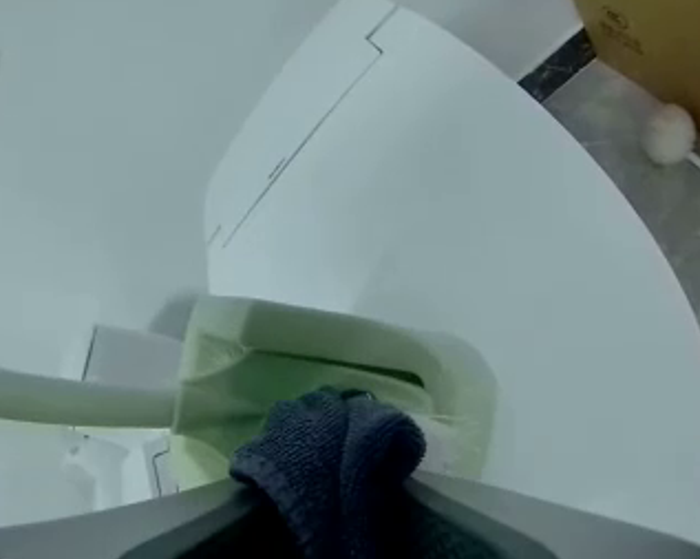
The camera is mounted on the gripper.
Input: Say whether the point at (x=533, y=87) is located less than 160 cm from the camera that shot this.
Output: Yes
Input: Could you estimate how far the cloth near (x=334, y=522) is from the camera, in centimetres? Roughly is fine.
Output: 8 cm
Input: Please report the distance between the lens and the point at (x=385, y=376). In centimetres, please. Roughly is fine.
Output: 13 cm
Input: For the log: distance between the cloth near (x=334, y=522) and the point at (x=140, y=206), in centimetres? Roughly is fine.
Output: 77 cm
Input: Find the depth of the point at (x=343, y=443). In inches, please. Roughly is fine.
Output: 4 in
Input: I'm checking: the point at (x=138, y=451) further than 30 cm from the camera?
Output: Yes
